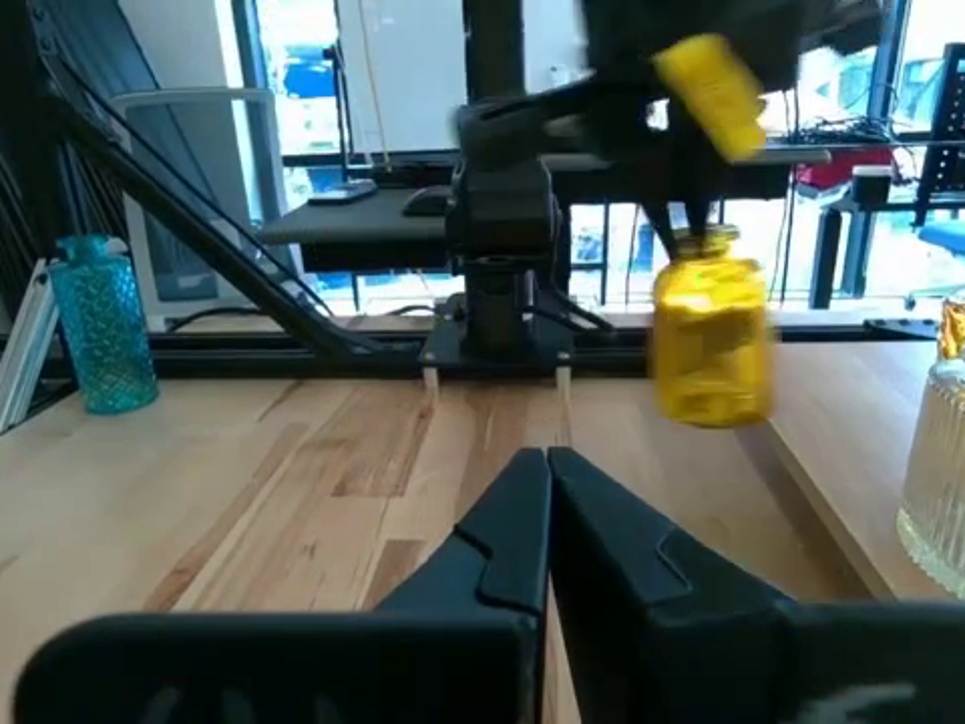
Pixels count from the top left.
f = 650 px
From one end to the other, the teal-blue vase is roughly 14 centimeters.
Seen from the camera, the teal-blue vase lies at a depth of 49 centimeters.
